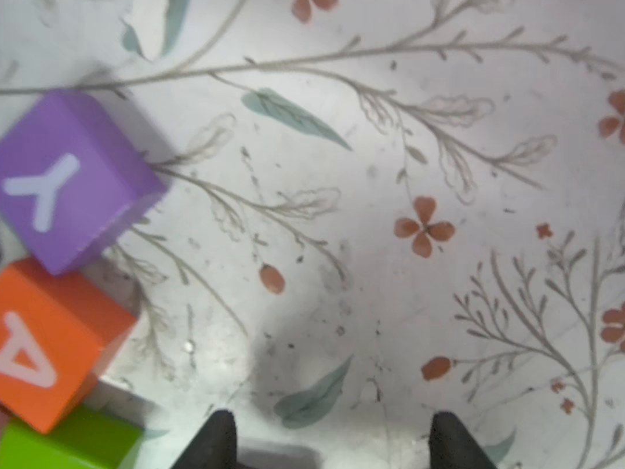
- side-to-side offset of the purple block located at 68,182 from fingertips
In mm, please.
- 61 mm to the left
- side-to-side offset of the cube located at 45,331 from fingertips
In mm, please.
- 69 mm to the left
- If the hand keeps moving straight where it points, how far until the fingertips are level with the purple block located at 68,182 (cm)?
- 2.0 cm
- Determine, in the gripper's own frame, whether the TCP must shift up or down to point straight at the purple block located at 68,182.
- up
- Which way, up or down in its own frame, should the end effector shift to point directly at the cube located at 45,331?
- up
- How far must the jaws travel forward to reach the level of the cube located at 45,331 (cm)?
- 0.9 cm
